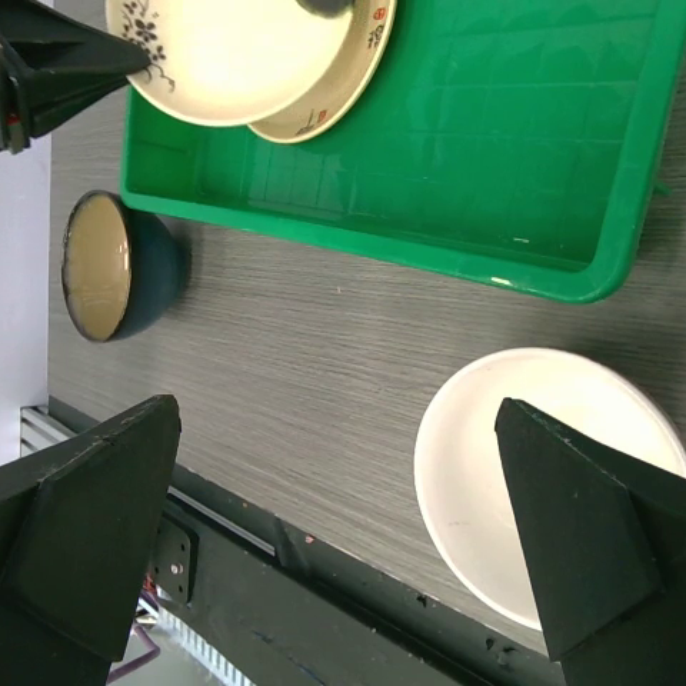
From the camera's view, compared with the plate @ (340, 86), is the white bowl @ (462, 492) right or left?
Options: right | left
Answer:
right
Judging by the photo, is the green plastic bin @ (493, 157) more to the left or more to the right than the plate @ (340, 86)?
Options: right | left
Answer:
right
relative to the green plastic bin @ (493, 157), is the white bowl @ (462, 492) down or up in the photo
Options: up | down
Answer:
down
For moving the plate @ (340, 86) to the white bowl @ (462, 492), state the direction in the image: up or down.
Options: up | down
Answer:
down
